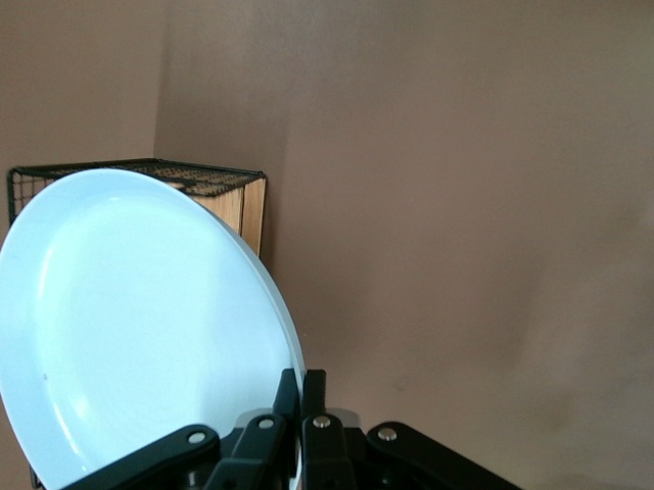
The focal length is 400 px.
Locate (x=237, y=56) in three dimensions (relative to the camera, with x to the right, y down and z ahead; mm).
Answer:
(-119, -245, 507)

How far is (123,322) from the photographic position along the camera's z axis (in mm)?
189

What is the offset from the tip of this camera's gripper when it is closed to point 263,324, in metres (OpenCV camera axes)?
(-0.018, -0.026, 0.008)

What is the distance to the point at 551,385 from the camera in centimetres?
63.1

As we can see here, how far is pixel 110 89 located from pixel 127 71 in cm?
3.2

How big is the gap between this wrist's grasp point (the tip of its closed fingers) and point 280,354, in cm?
1.8

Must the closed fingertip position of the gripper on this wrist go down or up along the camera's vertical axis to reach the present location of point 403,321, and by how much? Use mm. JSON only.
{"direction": "down", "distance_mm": 53}

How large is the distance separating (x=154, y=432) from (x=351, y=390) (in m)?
0.48

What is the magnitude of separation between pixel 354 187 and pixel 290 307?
20.2 centimetres

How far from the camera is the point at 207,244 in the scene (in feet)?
0.55

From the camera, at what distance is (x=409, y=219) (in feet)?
1.85

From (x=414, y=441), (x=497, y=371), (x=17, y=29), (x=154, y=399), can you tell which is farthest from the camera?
(x=497, y=371)

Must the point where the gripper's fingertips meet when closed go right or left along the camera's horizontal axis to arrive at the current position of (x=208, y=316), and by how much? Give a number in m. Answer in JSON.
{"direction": "left", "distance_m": 0.043}

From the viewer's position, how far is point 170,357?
0.608 feet

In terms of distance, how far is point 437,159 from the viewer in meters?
0.54

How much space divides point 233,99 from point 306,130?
10.3 cm

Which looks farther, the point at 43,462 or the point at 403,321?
the point at 403,321

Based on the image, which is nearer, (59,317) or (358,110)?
(59,317)

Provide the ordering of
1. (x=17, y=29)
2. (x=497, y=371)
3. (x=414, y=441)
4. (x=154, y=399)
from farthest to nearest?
(x=497, y=371) > (x=17, y=29) > (x=154, y=399) > (x=414, y=441)

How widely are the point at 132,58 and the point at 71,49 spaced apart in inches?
3.08

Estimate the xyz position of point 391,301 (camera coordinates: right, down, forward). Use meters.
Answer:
(0.093, 0.083, 0.594)

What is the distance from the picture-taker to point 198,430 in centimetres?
11.1

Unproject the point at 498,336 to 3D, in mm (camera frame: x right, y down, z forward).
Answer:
(261, 139, 610)

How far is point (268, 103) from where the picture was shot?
52.1cm

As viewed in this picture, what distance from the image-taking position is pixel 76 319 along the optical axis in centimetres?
19.5

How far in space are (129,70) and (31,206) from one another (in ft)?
1.37
